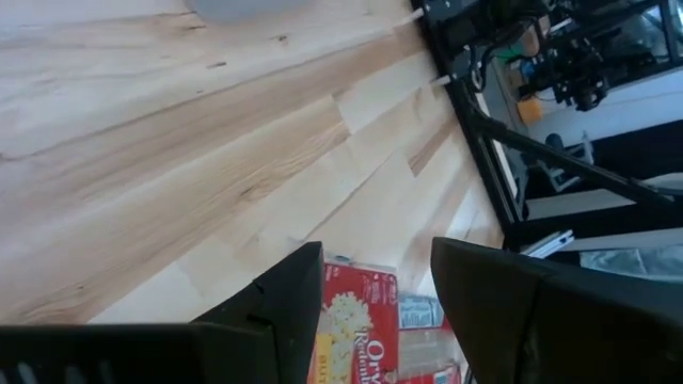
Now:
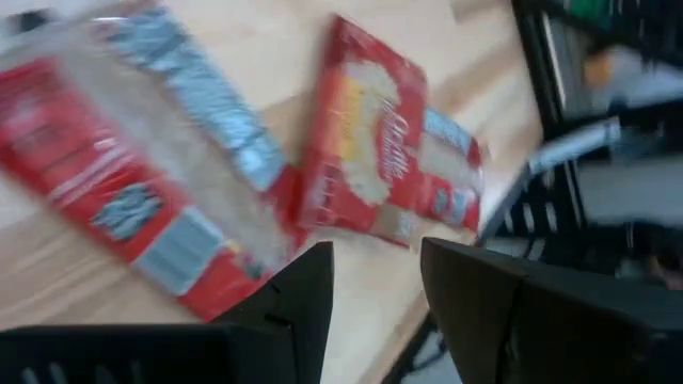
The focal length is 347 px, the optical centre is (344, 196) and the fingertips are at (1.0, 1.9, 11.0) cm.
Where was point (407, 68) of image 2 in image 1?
[376, 281]
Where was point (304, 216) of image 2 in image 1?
out of view
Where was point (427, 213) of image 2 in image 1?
out of view
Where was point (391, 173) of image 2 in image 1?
out of view
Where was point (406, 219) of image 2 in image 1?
out of view
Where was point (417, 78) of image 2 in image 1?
[387, 285]
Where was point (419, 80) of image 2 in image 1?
[389, 286]
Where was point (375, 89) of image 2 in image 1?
[345, 328]
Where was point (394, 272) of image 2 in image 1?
out of view
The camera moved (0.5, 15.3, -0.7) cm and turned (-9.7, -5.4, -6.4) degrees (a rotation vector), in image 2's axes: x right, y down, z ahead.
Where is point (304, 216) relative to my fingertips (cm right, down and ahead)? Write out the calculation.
Same point in image 1: out of view, so can't triangulate
Depth by eye: about 22.8 cm
Right of the camera = (x - centre x) * depth / focal length = (304 - 344) * 22.8 / 347 = -2.6 cm
Down from the camera = (y - centre y) * depth / focal length = (216 - 196) * 22.8 / 347 = 1.3 cm
From the fingertips = (right, down, depth) - fingertips = (-2.6, 1.3, 22.8) - (1.0, 1.9, 11.0) = (-3.6, -0.6, 11.8) cm
Would the fingertips close on that exact spot? no
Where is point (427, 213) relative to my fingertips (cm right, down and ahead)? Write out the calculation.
Same point in image 1: out of view, so can't triangulate
Depth by eye: about 33.5 cm
Right of the camera = (x - centre x) * depth / focal length = (427 - 344) * 33.5 / 347 = 8.0 cm
Down from the camera = (y - centre y) * depth / focal length = (213 - 196) * 33.5 / 347 = 1.6 cm
From the fingertips = (right, down, depth) - fingertips = (8.0, 1.6, 33.5) - (1.0, 1.9, 11.0) = (7.0, -0.3, 22.5) cm
Would the fingertips close on that exact spot? no
